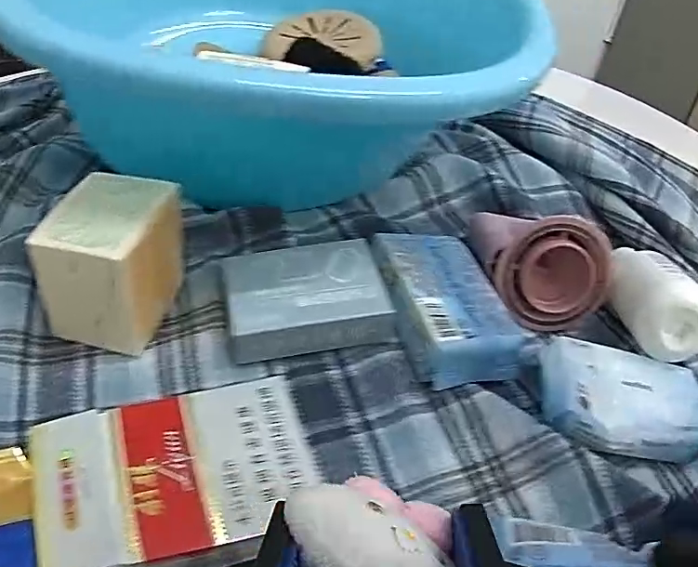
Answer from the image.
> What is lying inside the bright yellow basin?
The basin is blue, not yellow, and it holds a few items, including a round tan object and something black.
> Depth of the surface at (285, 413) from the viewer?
183 millimeters
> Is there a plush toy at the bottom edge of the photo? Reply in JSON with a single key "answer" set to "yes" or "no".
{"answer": "yes"}
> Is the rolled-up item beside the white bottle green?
No, the rolled-up item is pink.
